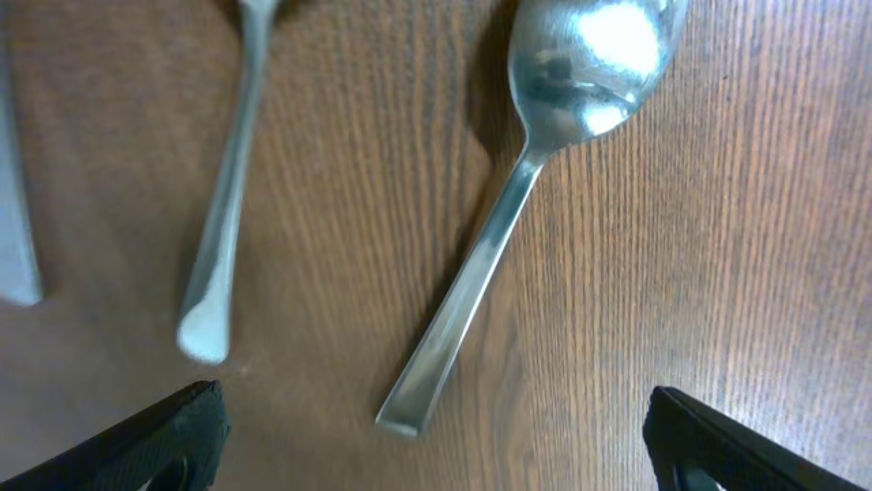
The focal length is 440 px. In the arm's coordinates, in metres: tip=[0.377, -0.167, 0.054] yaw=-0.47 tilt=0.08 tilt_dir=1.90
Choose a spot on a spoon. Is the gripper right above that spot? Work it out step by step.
Spoon: at (592, 47)
Spot straight below the gripper: (443, 280)
Gap right in the image ≈ 0.035 m
Gap up in the image ≈ 0.073 m
Image right, in the arm's axes = (cos(yaw), sin(yaw)) = (cos(-0.47), sin(-0.47)) = (0.892, -0.453)
Image up, in the arm's axes = (-sin(yaw), cos(yaw)) = (0.453, 0.892)
Move = gap right · image right + gap up · image up = 0.035 · (0.892, -0.453) + 0.073 · (0.453, 0.892) = (0.064, 0.049) m
Goal = tip + move = (0.377, -0.167) + (0.064, 0.049) = (0.441, -0.118) m
Distance to move = √(0.064² + 0.049²) = 0.081 m
Lined up (within 0.02 m)? 0.081 ≥ 0.02, so no
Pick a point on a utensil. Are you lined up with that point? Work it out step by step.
Utensil: at (22, 281)
Spot straight below the gripper: (443, 280)
Gap right in the image ≈ -0.154 m
Gap up in the image ≈ -0.006 m
Image right, in the arm's axes = (cos(yaw), sin(yaw)) = (cos(-0.47), sin(-0.47)) = (0.892, -0.453)
Image up, in the arm's axes = (-sin(yaw), cos(yaw)) = (0.453, 0.892)
Move = gap right · image right + gap up · image up = -0.154 · (0.892, -0.453) + (-0.006) · (0.453, 0.892) = (-0.140, 0.064) m
Goal = tip + move = (0.377, -0.167) + (-0.140, 0.064) = (0.237, -0.103) m
Distance to move = √((-0.140)² + 0.064²) = 0.154 m
Lined up (within 0.02 m)? 0.154 ≥ 0.02, so no
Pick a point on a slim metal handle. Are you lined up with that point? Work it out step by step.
Slim metal handle: at (406, 409)
Spot straight below the gripper: (443, 280)
Gap right in the image ≈ -0.013 m
Gap up in the image ≈ -0.057 m
Image right, in the arm's axes = (cos(yaw), sin(yaw)) = (cos(-0.47), sin(-0.47)) = (0.892, -0.453)
Image up, in the arm's axes = (-sin(yaw), cos(yaw)) = (0.453, 0.892)
Move = gap right · image right + gap up · image up = -0.013 · (0.892, -0.453) + (-0.057) · (0.453, 0.892) = (-0.037, -0.045) m
Goal = tip + move = (0.377, -0.167) + (-0.037, -0.045) = (0.340, -0.212) m
Distance to move = √((-0.037)² + (-0.045)²) = 0.058 m
Lined up (within 0.02 m)? 0.058 ≥ 0.02, so no
